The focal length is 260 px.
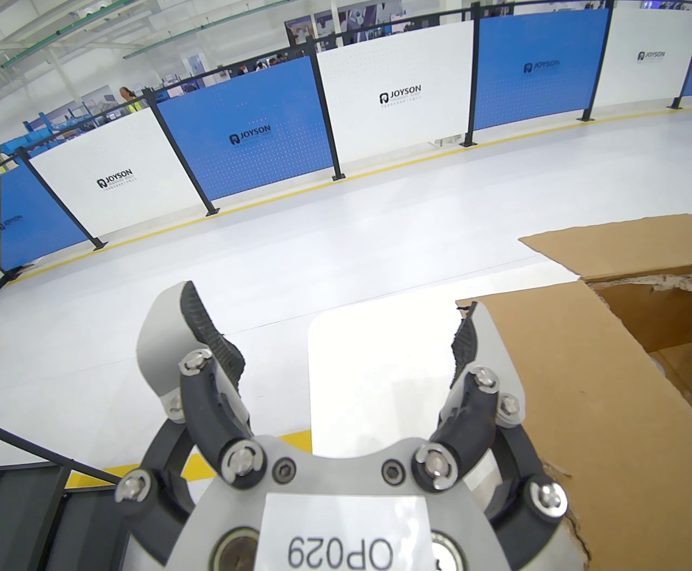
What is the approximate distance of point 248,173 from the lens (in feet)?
8.590

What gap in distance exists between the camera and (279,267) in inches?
69.77

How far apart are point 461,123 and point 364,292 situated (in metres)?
2.348

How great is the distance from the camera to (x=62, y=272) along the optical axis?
2461 mm

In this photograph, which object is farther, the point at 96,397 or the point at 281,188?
the point at 281,188

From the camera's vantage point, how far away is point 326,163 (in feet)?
8.682

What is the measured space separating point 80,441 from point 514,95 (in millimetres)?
4243

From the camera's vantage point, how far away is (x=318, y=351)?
47.6 cm

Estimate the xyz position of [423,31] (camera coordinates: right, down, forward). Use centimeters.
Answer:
(75.3, -219.6, 205.2)

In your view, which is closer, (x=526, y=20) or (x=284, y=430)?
(x=284, y=430)

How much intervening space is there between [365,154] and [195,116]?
63.80 inches

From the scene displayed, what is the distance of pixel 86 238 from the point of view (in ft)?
8.819

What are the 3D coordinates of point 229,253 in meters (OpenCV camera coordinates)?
(-0.835, -0.293, 2.044)

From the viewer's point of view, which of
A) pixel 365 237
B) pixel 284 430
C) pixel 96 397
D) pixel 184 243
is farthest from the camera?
pixel 184 243

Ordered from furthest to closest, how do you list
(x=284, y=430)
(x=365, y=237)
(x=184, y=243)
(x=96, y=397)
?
1. (x=184, y=243)
2. (x=365, y=237)
3. (x=96, y=397)
4. (x=284, y=430)

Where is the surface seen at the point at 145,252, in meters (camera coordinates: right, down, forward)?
(-1.779, -0.352, 2.367)

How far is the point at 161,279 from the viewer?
1.971 meters

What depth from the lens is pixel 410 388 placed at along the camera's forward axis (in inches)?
15.20

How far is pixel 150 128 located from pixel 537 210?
3.225 meters

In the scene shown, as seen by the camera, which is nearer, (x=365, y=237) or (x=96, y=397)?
(x=96, y=397)

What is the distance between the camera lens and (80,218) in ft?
8.431

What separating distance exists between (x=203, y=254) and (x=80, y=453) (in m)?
1.472

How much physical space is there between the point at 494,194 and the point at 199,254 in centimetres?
237.8
